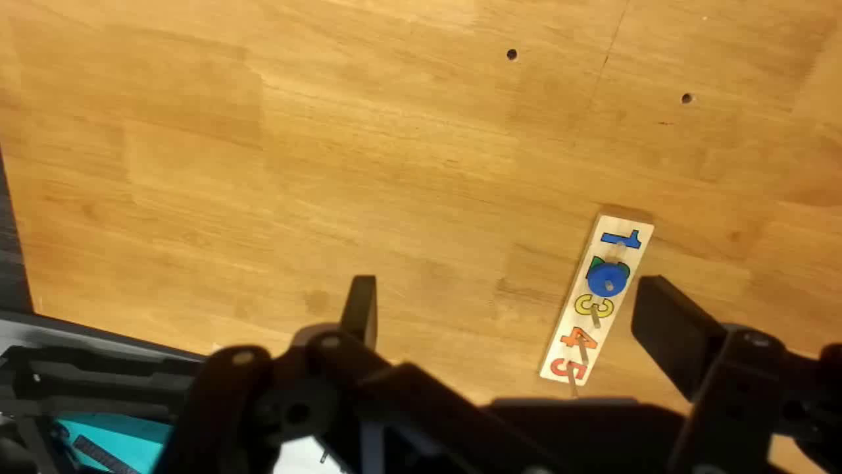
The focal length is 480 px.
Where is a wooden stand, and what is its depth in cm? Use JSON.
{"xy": [571, 318], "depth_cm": 53.7}
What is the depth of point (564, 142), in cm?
45.7
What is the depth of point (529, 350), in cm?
56.8
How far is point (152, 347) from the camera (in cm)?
65.5
